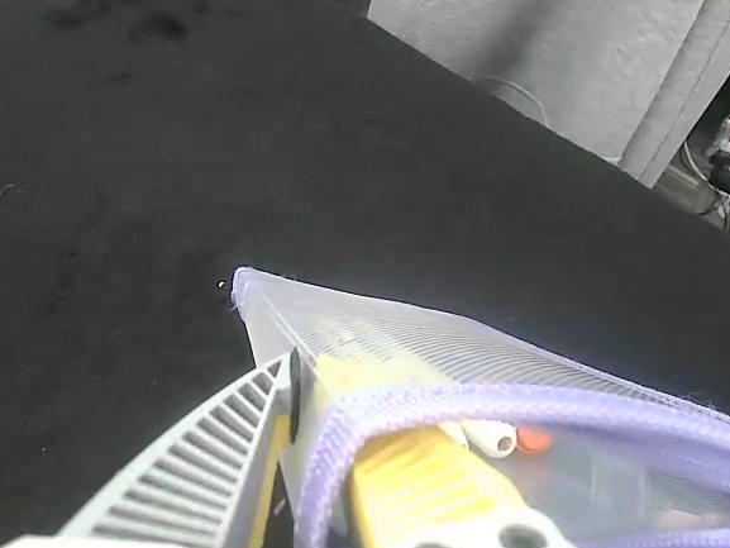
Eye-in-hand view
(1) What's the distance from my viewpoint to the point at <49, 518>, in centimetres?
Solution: 24.8 cm
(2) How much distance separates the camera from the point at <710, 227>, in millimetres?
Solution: 388 mm
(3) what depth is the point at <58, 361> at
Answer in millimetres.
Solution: 276 mm
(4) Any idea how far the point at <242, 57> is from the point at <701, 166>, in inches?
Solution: 57.6 in
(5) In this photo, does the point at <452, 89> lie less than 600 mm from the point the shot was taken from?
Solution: yes
